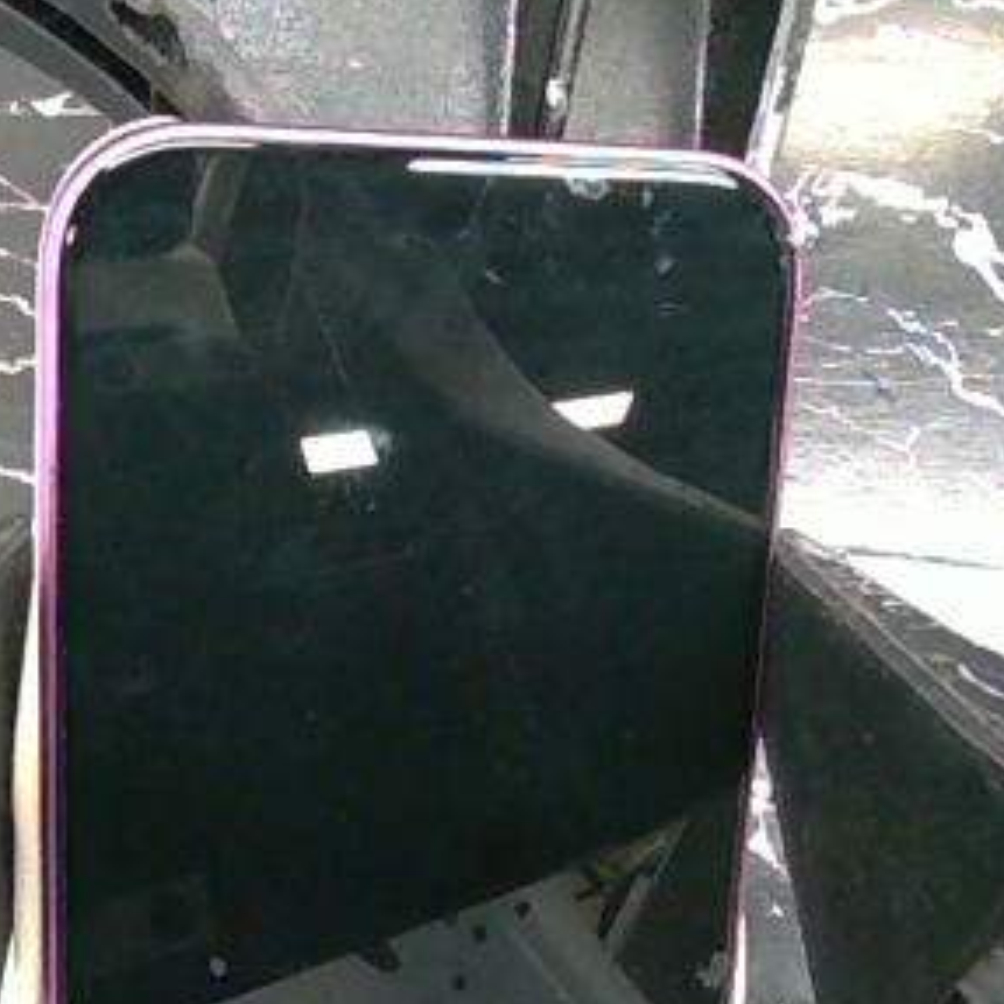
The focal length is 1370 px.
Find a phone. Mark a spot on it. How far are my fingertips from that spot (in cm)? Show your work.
Where the fingertips would meet: at (417, 564), depth ≈ 14.9 cm
Phone: at (411, 446), depth ≈ 12.3 cm
Forward = object depth - fingertip depth = 12.3 - 14.9 = -2.6 cm
Right of the fingertips ≈ 0.0 cm
Down from the fingertips ≈ -1.4 cm
Straight-line distance = √(forward² + right² + down²) = √((-2.6)² + 0.0² + (-1.4)²) = 3.0 cm
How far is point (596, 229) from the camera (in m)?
0.125
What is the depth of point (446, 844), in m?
0.128
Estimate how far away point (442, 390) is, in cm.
12.3
